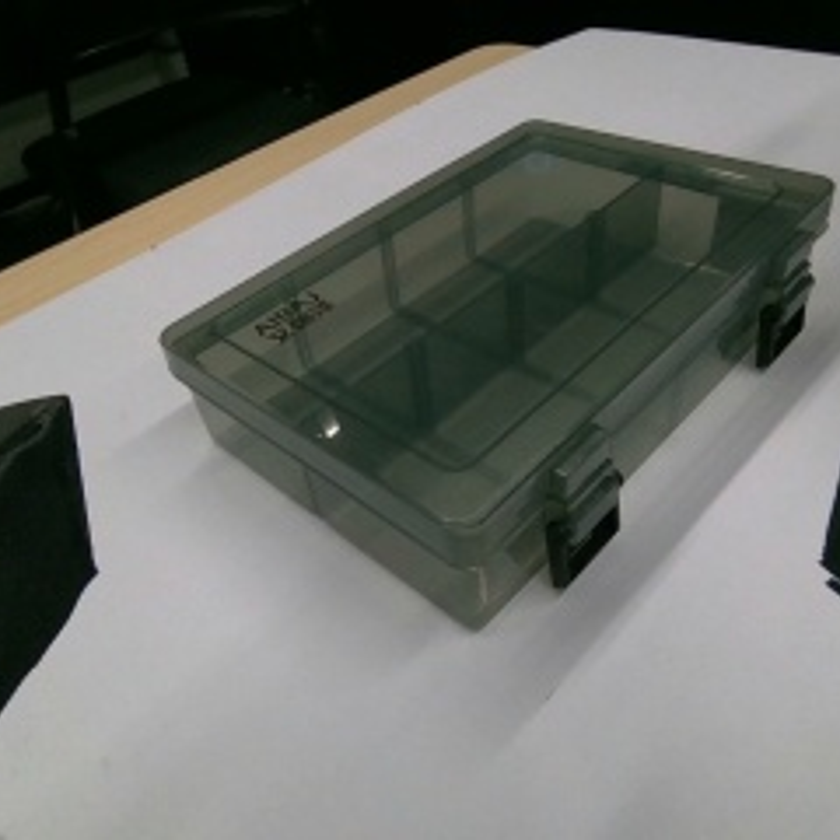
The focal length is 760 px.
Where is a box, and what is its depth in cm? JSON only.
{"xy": [449, 372], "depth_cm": 25.4}
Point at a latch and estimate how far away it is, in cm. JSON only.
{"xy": [582, 484], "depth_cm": 19.1}
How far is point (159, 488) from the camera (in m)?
0.259
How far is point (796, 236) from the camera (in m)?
0.247
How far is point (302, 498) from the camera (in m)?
0.239
